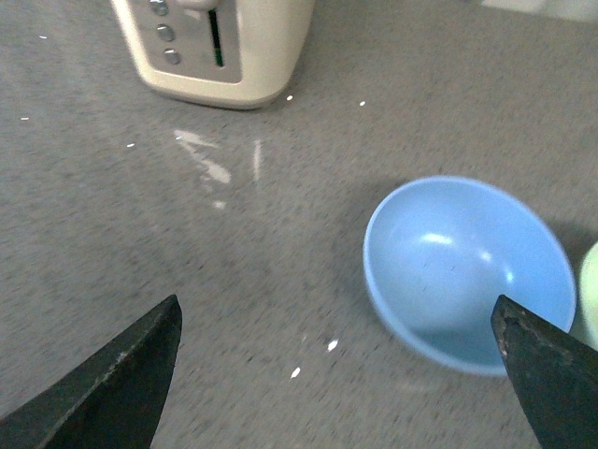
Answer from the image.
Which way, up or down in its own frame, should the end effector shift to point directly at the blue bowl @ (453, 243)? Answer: Down
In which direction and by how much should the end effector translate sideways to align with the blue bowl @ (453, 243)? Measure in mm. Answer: Right 114 mm
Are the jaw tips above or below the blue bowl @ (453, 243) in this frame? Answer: Below
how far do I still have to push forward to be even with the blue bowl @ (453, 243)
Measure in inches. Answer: Approx. 6.8 in
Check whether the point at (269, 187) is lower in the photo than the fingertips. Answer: No
